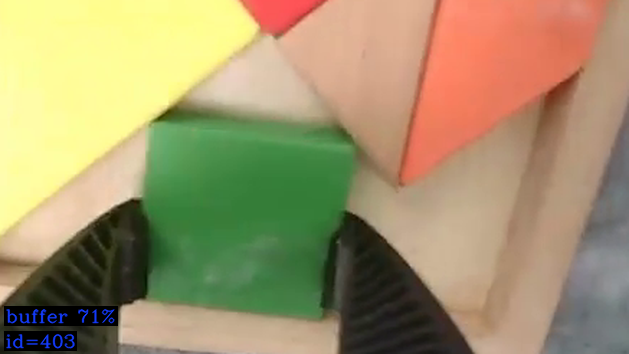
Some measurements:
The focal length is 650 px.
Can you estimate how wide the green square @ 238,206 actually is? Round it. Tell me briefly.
Approximately 4 centimetres.
